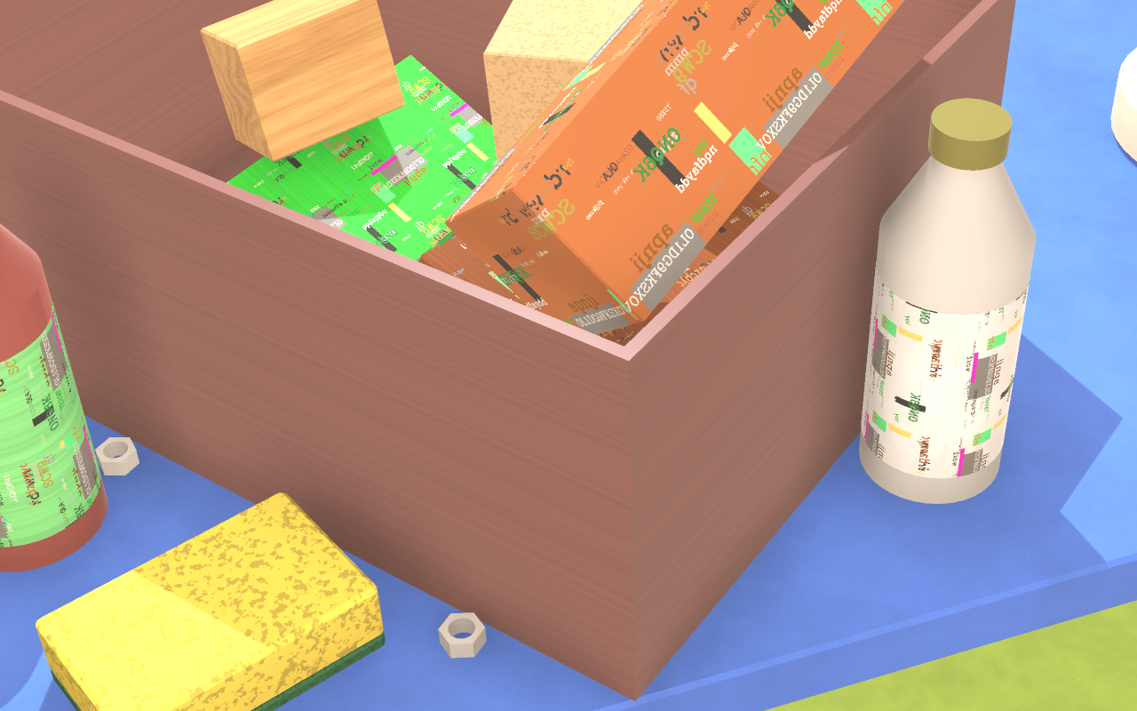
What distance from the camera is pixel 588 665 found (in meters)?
0.688

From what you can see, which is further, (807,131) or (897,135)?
(807,131)

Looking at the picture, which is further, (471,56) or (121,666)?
(471,56)

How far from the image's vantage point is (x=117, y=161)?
27.03 inches

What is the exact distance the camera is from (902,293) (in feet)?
2.295

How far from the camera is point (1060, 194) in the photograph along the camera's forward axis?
0.930 m

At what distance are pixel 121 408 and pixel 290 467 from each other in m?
0.106

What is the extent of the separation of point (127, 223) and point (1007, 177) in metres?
0.345

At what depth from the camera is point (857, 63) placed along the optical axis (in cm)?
82.5

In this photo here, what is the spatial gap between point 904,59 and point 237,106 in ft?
1.022

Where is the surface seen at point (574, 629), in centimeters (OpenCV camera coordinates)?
(0.2, 10.4, 68.0)

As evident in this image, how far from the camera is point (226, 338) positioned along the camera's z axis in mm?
711

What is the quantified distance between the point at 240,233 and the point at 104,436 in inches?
7.47

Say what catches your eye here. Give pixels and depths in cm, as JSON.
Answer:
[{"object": "nut", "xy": [116, 450], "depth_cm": 79.8}, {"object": "sponge", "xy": [218, 620], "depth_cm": 67.7}]

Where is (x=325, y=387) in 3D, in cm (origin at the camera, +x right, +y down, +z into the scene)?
(-9.4, 1.3, 68.9)

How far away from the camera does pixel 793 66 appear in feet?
2.151

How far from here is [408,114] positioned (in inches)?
35.36

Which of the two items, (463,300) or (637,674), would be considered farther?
(637,674)
